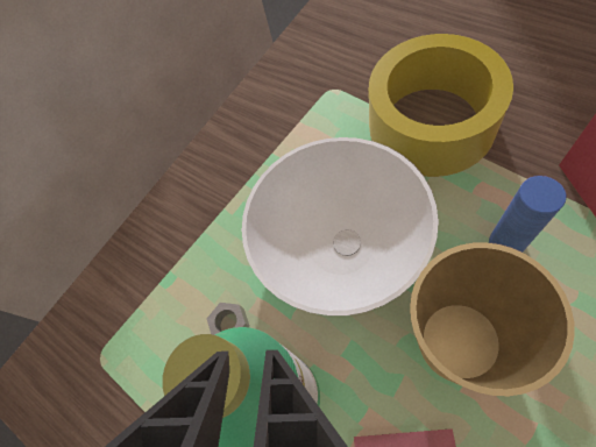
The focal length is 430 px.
1. Distance of the cup from the gripper fingertips (mm)? No need to be exact.
238 millimeters
2. Identify whether the end effector should move up or down in the wrist image to point at the bottle.
Down
3. Gripper pointing at the coin with under 30 millimeters of offset from its axis?
No
